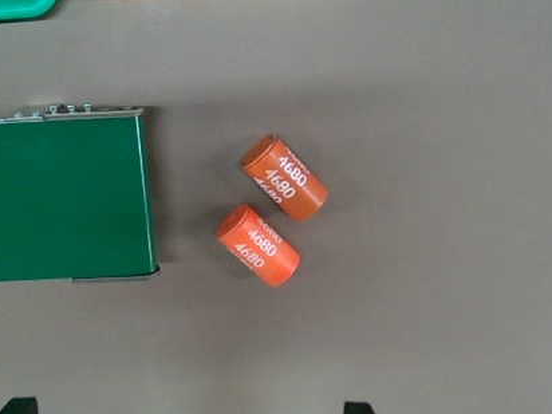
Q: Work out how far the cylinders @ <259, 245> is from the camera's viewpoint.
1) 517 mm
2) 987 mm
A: 1
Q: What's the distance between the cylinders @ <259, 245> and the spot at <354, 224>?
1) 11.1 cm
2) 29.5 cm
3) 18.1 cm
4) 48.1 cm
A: 1
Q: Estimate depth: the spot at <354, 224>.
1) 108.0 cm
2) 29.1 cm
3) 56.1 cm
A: 3
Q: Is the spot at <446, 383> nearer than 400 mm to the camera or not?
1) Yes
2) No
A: 2
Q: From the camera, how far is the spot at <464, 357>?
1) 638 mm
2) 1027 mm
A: 1
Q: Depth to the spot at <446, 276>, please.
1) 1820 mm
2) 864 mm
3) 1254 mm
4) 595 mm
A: 4
